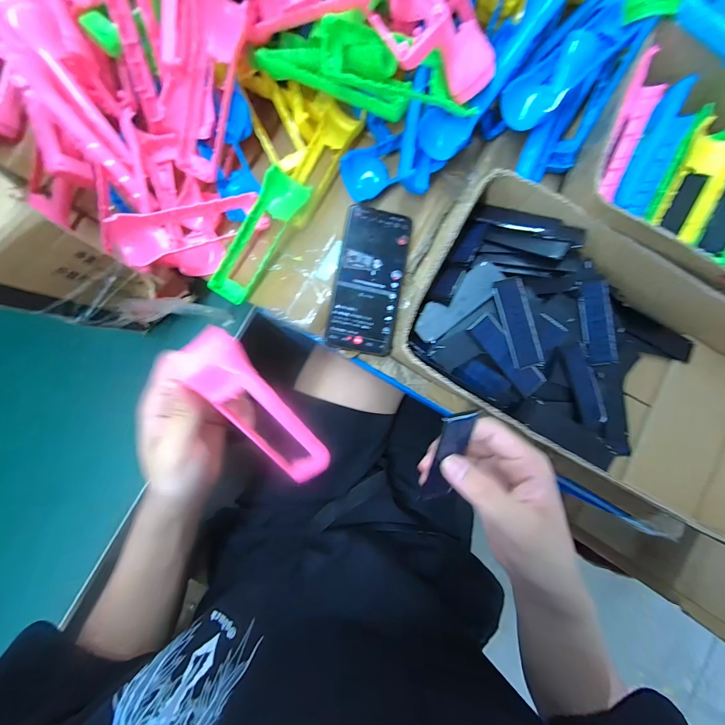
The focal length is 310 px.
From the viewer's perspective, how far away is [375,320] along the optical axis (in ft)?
1.134

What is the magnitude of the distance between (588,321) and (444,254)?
180 millimetres

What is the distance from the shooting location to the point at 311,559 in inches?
13.07

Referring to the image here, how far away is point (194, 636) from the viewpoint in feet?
0.767

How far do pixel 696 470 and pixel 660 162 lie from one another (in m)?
0.367

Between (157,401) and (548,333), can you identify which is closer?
(157,401)

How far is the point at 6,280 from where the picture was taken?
21.5cm

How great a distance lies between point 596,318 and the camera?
332 millimetres

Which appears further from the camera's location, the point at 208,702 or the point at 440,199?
the point at 440,199

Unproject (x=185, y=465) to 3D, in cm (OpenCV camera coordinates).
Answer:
(-13.6, 7.9, 23.5)

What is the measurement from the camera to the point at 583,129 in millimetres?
344

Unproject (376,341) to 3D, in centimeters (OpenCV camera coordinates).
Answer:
(1.6, -2.3, 34.4)

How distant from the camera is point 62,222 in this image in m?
0.370

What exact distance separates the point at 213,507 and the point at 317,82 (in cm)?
53.1

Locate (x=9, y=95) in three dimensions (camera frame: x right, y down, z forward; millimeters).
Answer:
(-410, -310, 354)

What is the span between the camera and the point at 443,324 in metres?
0.314

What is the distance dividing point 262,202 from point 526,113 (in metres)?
0.296

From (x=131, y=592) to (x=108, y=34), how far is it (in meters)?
0.528

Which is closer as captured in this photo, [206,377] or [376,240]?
[206,377]

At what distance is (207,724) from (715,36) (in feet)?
2.340

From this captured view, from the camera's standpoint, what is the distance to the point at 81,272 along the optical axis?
254 millimetres
